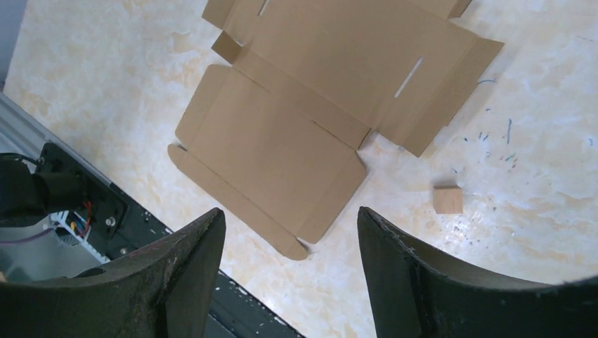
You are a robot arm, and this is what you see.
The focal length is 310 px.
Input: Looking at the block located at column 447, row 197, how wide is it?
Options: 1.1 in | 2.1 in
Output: 1.1 in
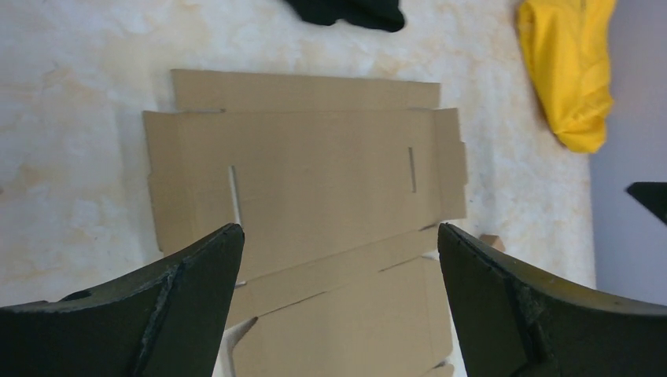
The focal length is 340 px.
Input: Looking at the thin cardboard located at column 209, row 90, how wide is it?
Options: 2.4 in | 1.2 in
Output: 1.2 in
